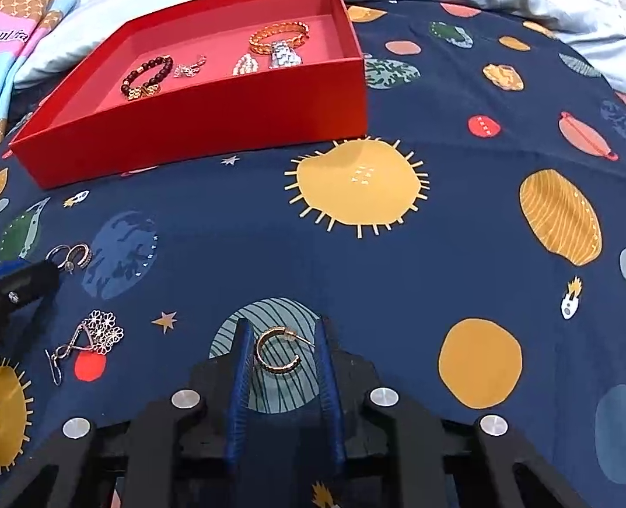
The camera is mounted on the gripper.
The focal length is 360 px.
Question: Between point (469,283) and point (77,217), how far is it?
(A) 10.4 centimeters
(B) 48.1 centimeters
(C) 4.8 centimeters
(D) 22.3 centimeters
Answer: (D) 22.3 centimeters

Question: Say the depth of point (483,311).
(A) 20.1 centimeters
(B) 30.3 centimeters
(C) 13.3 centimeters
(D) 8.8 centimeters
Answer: (C) 13.3 centimeters

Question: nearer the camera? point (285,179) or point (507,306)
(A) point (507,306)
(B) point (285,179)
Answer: (A) point (507,306)

